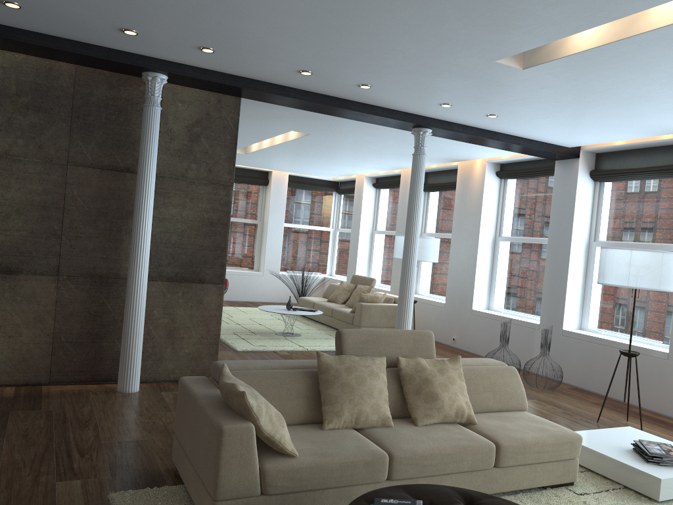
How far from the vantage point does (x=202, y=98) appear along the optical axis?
574 cm

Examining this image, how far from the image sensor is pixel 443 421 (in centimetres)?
388

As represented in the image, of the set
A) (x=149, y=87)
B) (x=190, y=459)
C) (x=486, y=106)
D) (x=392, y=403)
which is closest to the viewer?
(x=190, y=459)

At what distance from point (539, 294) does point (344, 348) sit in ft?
17.3

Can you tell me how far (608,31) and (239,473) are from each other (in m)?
3.55

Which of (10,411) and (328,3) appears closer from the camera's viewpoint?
(328,3)

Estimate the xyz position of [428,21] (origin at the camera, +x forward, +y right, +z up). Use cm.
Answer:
(374, 59, 148)

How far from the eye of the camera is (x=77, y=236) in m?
5.31

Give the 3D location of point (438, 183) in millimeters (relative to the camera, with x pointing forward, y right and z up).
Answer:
(10620, 1850, 1251)

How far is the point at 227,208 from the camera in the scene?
591 centimetres

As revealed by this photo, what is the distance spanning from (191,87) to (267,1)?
7.19 ft

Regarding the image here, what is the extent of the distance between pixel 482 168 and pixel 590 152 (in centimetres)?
189

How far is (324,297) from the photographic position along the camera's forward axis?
11.7m

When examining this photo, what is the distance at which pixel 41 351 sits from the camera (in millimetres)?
5233

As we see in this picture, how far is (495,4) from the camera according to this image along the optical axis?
3392 mm

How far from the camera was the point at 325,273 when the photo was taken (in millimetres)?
14347

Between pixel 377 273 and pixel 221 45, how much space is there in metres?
8.31

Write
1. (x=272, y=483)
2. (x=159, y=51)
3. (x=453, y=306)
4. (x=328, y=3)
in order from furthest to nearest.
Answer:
1. (x=453, y=306)
2. (x=159, y=51)
3. (x=328, y=3)
4. (x=272, y=483)

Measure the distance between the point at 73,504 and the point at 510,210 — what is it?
7495 millimetres

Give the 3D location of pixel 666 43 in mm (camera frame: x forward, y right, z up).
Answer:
(3732, 2110, 1340)

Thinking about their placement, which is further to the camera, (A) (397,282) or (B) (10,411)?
(A) (397,282)

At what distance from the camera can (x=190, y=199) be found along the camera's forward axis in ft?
18.9

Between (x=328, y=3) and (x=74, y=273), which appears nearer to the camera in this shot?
(x=328, y=3)
